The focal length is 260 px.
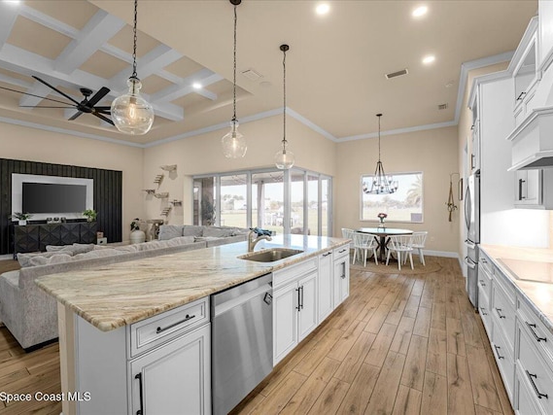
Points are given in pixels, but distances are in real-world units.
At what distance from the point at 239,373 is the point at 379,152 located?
7.16 meters

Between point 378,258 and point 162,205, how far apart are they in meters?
6.49

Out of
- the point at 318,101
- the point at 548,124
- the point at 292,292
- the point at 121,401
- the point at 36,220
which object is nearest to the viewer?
the point at 121,401

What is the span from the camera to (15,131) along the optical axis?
6.20 meters

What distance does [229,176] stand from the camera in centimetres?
687

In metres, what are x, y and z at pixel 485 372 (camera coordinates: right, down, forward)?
(1.70, 1.35, 2.16)

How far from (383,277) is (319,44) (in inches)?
156

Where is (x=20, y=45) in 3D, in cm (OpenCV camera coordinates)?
(-381, -242, 377)

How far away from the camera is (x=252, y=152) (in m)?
6.10

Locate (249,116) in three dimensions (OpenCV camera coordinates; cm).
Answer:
(-65, -215, 608)

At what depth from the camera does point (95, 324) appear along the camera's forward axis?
1.01m

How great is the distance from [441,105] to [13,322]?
295 inches

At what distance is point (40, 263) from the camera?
8.18ft

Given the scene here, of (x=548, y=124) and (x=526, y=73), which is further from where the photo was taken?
(x=526, y=73)

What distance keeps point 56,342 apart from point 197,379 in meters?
2.18

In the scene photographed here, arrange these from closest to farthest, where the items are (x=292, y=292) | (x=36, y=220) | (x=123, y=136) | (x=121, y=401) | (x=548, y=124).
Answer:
(x=121, y=401) < (x=548, y=124) < (x=292, y=292) < (x=36, y=220) < (x=123, y=136)

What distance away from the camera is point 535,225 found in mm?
2918

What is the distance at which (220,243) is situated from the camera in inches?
169

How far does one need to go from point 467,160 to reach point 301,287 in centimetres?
396

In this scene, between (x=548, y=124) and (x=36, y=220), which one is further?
(x=36, y=220)

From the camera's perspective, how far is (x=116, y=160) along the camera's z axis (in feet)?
26.5

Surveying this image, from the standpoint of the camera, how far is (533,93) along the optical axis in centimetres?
192

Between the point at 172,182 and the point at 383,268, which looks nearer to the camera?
the point at 383,268
